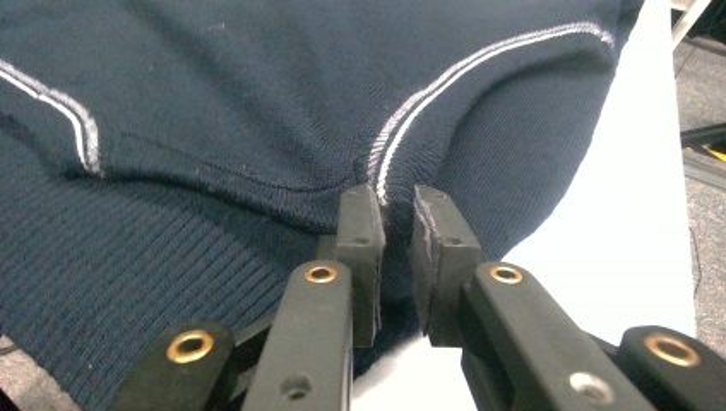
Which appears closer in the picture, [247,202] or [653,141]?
[247,202]

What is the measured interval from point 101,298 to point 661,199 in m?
0.209

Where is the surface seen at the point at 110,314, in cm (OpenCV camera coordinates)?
(-6.4, 2.8, 9.4)

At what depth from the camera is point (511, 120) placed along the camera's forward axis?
0.160m

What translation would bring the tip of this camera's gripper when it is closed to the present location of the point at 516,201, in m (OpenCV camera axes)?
(0.045, -0.008, 0.017)

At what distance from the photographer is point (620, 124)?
0.626 feet

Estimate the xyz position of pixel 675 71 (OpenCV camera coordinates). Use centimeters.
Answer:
(124.9, -53.6, 147.5)

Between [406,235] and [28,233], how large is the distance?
114 mm

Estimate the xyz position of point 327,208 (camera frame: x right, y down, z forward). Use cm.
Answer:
(-1.0, 0.1, 10.8)

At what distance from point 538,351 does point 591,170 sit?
0.481 feet

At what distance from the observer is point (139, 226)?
110mm

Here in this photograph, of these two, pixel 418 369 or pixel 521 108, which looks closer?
pixel 418 369

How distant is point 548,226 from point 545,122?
50 millimetres

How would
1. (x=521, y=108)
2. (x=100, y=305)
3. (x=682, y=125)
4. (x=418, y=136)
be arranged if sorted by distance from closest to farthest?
(x=100, y=305)
(x=418, y=136)
(x=521, y=108)
(x=682, y=125)

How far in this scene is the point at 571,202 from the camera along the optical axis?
156 millimetres

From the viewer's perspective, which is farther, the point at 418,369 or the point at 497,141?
the point at 497,141

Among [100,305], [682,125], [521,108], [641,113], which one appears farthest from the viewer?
[682,125]

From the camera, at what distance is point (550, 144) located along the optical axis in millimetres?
153

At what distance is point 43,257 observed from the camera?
10.5cm

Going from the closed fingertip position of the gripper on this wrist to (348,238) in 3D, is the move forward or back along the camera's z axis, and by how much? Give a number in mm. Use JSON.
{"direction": "back", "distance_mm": 35}

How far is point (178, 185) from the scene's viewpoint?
0.123 meters

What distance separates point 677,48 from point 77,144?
214.6 centimetres

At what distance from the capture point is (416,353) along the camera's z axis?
99 millimetres

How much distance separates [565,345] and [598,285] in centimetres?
9.9

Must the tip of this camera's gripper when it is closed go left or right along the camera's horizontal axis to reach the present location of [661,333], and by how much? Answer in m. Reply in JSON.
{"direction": "right", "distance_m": 0.037}

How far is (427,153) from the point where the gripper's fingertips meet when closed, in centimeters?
3.2

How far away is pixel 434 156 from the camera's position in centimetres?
12.9
